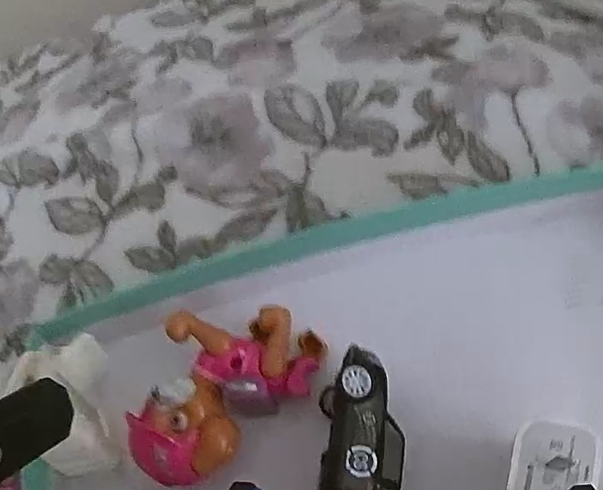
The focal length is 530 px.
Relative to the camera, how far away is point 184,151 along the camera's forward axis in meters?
0.293

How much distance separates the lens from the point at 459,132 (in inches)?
9.97

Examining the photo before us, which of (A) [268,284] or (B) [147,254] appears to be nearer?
(A) [268,284]

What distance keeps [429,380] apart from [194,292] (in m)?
0.104

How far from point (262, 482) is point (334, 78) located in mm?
219

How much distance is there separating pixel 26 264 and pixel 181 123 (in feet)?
0.401

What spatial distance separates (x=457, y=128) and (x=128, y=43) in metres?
0.275

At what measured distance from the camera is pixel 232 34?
13.76 inches

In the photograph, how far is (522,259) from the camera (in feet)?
0.679

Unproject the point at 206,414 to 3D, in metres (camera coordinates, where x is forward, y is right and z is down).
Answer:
(0.177, -0.035, 0.058)

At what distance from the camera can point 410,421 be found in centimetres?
18.4

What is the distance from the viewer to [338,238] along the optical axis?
209mm

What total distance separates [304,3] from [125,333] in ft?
0.828

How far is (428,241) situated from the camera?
0.215 meters

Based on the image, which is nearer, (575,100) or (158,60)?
(575,100)

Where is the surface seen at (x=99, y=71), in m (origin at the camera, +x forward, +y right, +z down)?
(0.376, -0.159, -0.138)

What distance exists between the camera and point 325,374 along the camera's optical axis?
7.97 inches

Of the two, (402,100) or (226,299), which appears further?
(402,100)

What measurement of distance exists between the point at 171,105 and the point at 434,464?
0.259 metres

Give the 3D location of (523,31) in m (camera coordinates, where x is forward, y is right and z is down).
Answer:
(0.289, 0.128, -0.139)

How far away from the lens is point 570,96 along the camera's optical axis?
0.253 meters

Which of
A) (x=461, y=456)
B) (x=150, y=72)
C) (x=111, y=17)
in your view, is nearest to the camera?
(x=461, y=456)

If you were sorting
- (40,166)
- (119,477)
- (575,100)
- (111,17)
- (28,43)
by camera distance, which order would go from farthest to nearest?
(28,43)
(111,17)
(40,166)
(575,100)
(119,477)
